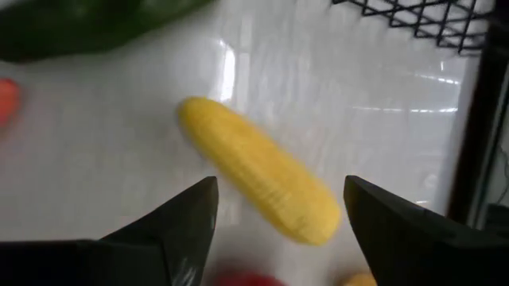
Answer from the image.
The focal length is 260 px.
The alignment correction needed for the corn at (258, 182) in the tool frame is 0.9 centimeters to the left and 2.4 centimeters down.
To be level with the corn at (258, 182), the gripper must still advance 4.8 centimeters.
